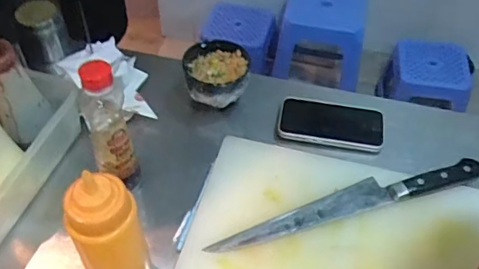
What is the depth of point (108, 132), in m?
0.568
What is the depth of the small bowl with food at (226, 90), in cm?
74.6
